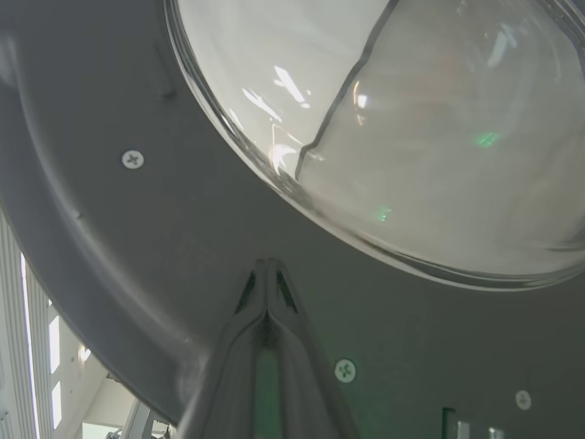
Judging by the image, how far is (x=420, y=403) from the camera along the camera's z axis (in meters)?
0.094

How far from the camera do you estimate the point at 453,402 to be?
0.314 feet

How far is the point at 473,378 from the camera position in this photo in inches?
3.95

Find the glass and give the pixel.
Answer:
(415, 121)

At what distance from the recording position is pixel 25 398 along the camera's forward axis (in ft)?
7.246
